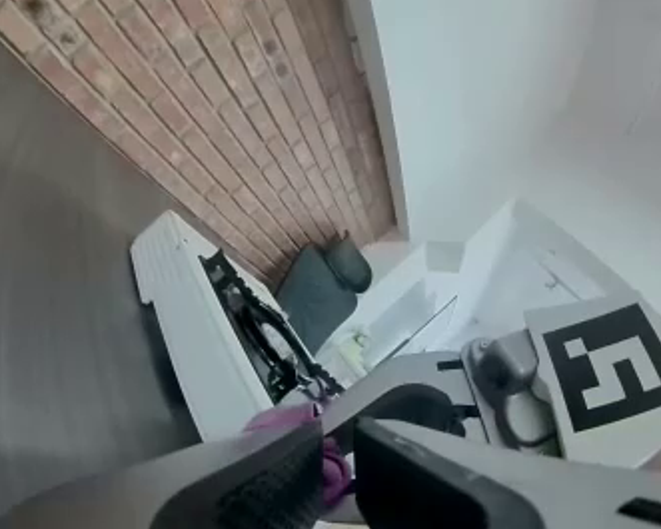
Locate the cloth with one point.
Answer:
(326,460)

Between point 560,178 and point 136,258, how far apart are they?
2.158 metres

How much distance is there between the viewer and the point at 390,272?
5.173 feet

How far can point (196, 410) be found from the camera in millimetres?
228

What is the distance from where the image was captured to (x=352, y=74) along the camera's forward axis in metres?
0.863

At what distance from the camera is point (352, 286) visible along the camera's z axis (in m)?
1.424

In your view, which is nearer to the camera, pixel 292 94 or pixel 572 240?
pixel 292 94

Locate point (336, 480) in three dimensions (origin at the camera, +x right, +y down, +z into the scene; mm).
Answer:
(2, 101, 123)

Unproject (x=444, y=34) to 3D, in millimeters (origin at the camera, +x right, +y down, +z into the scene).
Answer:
(344, -708, 769)

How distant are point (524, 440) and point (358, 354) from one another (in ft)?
5.288

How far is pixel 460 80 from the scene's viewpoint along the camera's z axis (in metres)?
0.958

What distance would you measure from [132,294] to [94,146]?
395 mm

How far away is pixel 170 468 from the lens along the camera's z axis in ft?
0.211

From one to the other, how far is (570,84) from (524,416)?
249.2 centimetres

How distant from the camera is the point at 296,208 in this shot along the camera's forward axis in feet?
3.679

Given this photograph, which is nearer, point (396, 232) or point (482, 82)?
point (482, 82)

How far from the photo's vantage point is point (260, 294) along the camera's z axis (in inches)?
19.93

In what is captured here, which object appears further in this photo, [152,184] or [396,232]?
[396,232]
